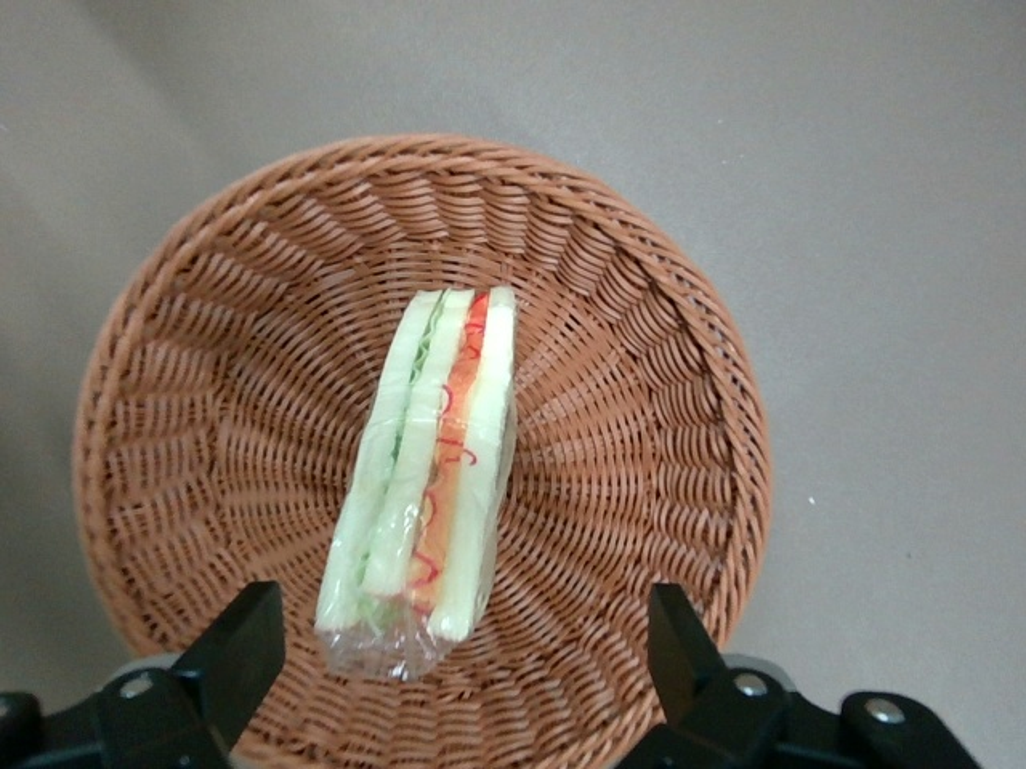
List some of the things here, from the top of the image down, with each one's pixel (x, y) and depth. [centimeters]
- brown wicker basket: [226, 393]; 29.8 cm
- wrapped sandwich: [409, 574]; 19.2 cm

